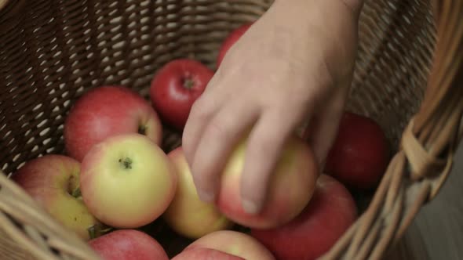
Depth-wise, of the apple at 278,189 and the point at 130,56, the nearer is the apple at 278,189.
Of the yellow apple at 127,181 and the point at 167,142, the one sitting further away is the point at 167,142.
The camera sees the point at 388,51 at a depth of 66.9 centimeters.
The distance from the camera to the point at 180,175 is 61.7 centimeters.
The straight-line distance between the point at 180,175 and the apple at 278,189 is 12.3 centimeters.
